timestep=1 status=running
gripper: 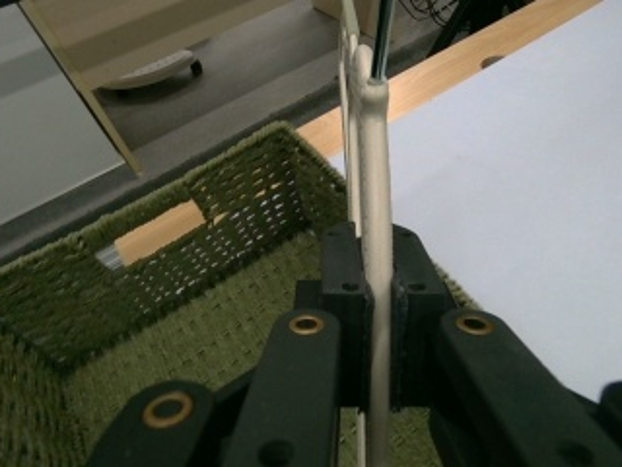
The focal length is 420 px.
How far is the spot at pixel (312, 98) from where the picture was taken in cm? Roughly 157.0 centimeters from the viewpoint.
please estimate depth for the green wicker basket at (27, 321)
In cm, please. It's 31.0 centimeters away.
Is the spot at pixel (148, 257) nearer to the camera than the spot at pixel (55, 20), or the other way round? The nearer one is the spot at pixel (148, 257).
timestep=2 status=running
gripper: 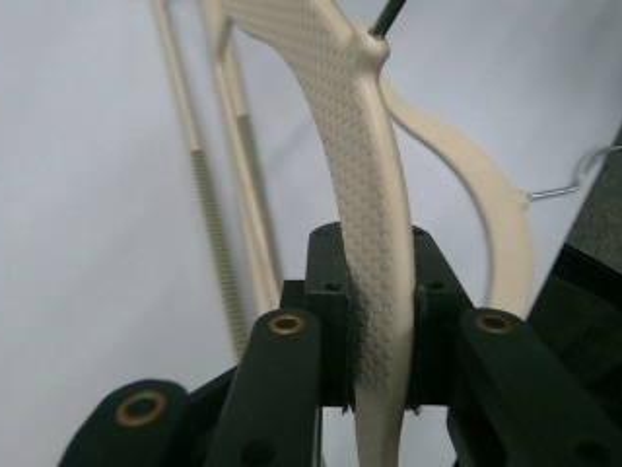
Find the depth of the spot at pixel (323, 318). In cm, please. Somewhere near 7.8 centimeters.
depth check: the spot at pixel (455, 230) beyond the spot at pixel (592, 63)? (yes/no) No.
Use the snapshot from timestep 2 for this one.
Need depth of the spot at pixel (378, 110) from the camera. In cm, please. 7.1 centimeters.
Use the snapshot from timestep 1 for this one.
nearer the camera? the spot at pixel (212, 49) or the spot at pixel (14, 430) The spot at pixel (14, 430), I think.
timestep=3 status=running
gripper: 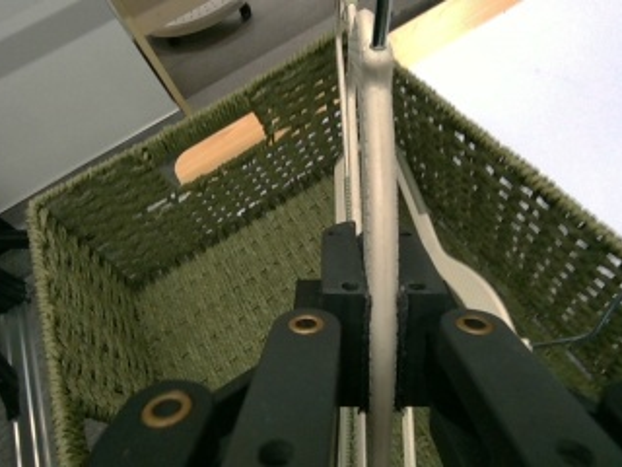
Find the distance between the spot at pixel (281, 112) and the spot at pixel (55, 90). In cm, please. Best guess: 116.4 centimeters.
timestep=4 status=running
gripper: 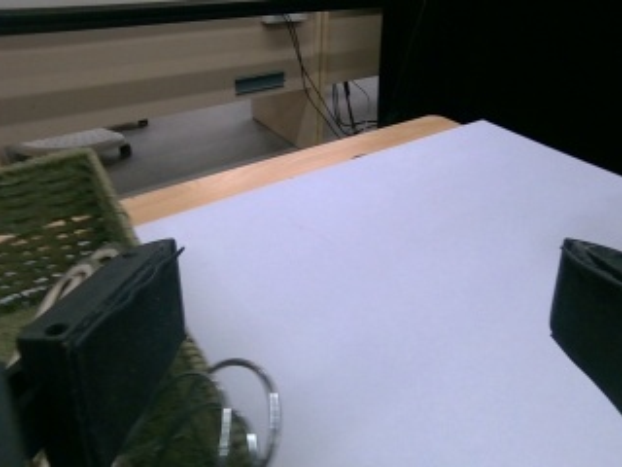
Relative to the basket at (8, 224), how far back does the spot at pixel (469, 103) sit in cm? Estimated 88.3 centimeters.
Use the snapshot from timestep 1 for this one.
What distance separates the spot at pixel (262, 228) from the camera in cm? It's 39.1 centimeters away.
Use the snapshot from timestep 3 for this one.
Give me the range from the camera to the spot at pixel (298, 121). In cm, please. I'd say 33.7 centimeters.
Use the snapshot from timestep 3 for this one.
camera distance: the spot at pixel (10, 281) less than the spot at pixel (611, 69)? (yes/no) No.
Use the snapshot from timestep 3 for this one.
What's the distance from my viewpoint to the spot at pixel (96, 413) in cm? About 21.8 centimeters.
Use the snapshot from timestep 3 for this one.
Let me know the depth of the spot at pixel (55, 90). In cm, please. 119.8 centimeters from the camera.
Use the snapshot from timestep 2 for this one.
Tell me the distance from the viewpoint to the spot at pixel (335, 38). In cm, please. Depth: 7.4 centimeters.
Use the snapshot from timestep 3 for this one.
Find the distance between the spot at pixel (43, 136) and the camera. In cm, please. That's 126.3 centimeters.
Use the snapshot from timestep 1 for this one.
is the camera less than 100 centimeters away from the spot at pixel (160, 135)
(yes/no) No.
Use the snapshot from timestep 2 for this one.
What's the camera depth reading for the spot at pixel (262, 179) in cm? I'd estimate 20.1 centimeters.
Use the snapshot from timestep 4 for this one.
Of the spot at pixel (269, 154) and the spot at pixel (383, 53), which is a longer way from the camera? Probably the spot at pixel (269, 154).
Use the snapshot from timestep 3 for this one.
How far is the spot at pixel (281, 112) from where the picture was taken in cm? I'd say 32.2 centimeters.
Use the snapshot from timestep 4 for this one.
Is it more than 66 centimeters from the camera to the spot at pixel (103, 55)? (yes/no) Yes.
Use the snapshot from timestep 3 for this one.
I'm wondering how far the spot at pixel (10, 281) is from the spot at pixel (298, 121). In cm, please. approx 125.1 centimeters
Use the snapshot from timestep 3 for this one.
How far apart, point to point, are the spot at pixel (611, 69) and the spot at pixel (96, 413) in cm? Around 48.2 centimeters, point to point.
